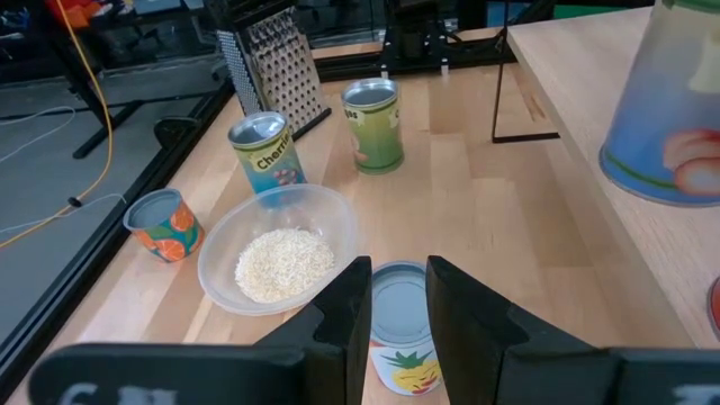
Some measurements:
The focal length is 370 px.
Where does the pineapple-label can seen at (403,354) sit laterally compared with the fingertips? 1.5 cm right
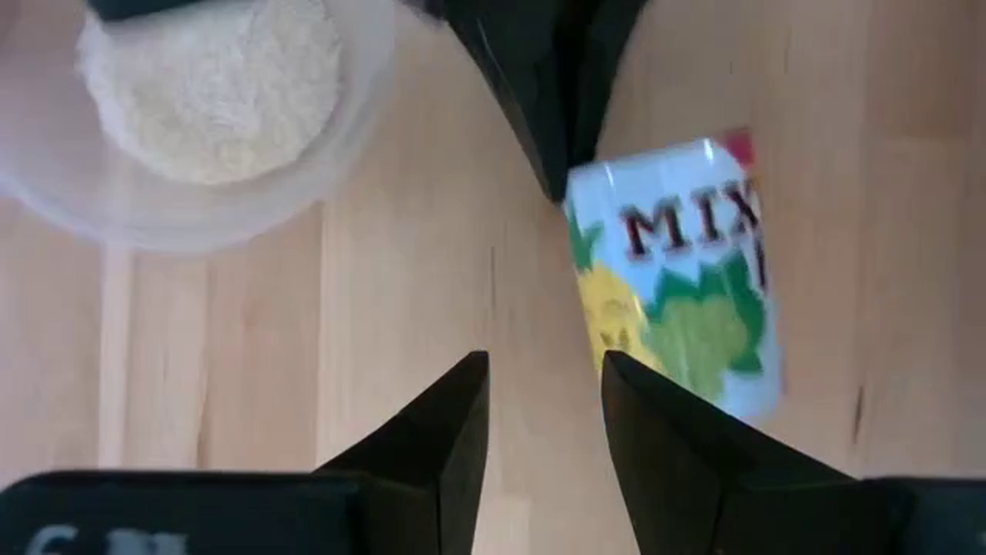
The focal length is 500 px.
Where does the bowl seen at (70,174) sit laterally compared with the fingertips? 19.3 cm left
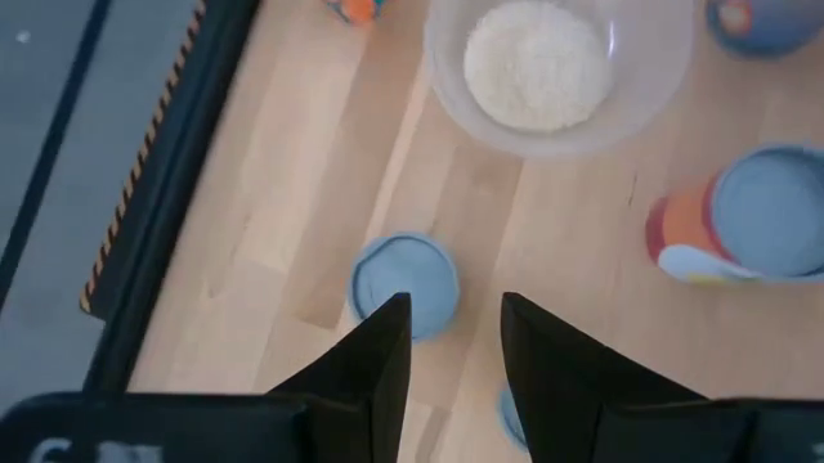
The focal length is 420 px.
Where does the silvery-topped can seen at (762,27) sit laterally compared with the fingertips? 20.1 cm right
